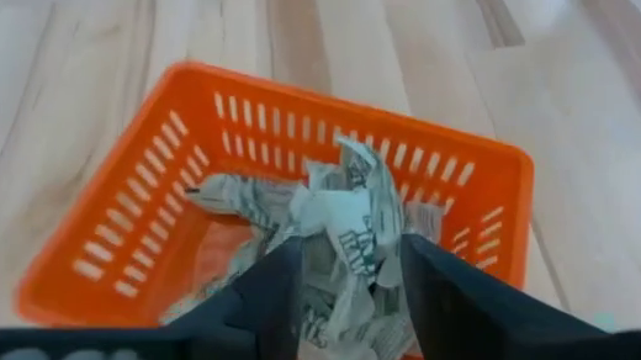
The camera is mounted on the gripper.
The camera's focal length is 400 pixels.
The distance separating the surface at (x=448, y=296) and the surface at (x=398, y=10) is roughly 25 cm.
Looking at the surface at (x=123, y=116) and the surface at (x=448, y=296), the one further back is the surface at (x=123, y=116).
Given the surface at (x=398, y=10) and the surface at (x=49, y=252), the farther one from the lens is the surface at (x=398, y=10).
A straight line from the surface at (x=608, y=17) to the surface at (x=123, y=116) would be 33 cm long.
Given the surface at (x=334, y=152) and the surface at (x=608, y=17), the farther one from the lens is the surface at (x=608, y=17).
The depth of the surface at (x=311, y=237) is 15 cm.
